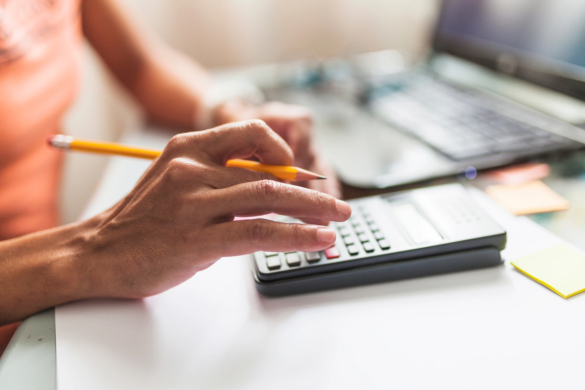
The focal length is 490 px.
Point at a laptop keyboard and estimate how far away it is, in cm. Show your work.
Location: (461, 121)
Endpoints: (373, 100), (578, 144)
Apparent size = √((578 - 373)² + (144 - 100)²) = 210 px
True size ≈ 18.4 cm
Distance = focal length × true size / apparent size = 490 × 18.4 / 210 = 42.9 cm
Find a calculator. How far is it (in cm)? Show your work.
Location: (389, 243)
Endpoints: (254, 274), (492, 220)
Apparent size = √((492 - 254)² + (274 - 220)²) = 244 px
True size ≈ 14.1 cm
Distance = focal length × true size / apparent size = 490 × 14.1 / 244 = 28.3 cm
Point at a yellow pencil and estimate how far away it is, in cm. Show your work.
Location: (155, 152)
Endpoints: (48, 141), (324, 176)
Apparent size = √((324 - 48)² + (176 - 141)²) = 278 px
True size ≈ 17.8 cm
Distance = focal length × true size / apparent size = 490 × 17.8 / 278 = 31.4 cm
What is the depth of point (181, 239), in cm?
25.9
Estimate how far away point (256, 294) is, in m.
0.280
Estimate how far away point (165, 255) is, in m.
0.262
